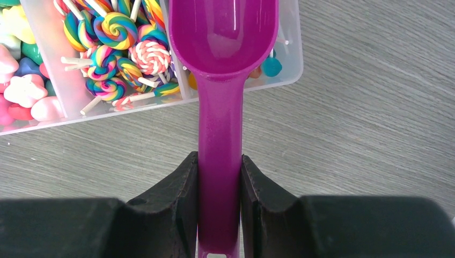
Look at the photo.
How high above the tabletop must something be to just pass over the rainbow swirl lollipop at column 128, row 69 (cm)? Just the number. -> 4.2
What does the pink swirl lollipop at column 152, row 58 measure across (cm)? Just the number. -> 2.2
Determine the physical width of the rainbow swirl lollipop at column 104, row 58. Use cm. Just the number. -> 1.5
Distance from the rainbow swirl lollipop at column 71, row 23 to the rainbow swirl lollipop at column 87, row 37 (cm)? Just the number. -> 1.0
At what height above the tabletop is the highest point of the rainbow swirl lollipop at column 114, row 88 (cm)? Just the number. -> 4.5
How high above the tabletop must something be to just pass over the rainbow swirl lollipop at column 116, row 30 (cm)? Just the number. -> 5.2
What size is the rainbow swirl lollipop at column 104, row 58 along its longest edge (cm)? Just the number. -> 2.3
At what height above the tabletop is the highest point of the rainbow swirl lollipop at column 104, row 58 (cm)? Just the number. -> 4.3
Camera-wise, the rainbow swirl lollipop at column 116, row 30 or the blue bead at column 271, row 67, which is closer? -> rainbow swirl lollipop
